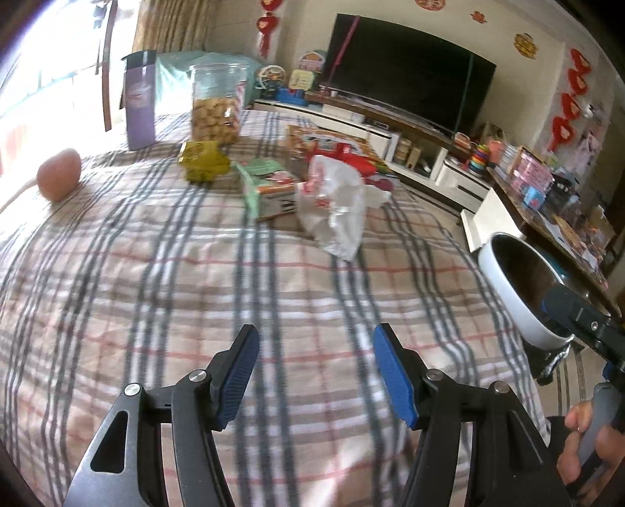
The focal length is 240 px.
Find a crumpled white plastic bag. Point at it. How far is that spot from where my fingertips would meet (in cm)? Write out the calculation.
Where the fingertips would meet: pixel (315, 330), depth ≈ 13.1 cm
Crumpled white plastic bag: pixel (335, 206), depth ≈ 18.5 cm
Ahead = object depth - fingertip depth = 18.5 - 13.1 = 5.4 cm
Right of the fingertips ≈ 1.5 cm
Down from the fingertips ≈ -8.2 cm
Straight-line distance = sqrt(ahead^2 + right^2 + down^2) = sqrt(5.4^2 + 1.5^2 + (-8.2)^2) = 9.9 cm
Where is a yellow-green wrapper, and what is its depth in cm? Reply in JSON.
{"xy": [200, 159], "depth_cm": 24.0}
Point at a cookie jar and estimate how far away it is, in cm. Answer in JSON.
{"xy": [216, 105], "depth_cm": 29.7}
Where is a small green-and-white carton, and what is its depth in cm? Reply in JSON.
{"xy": [270, 187], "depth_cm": 21.4}
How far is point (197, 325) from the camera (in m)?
0.15
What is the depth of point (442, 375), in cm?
7.1
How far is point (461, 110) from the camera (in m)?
1.15
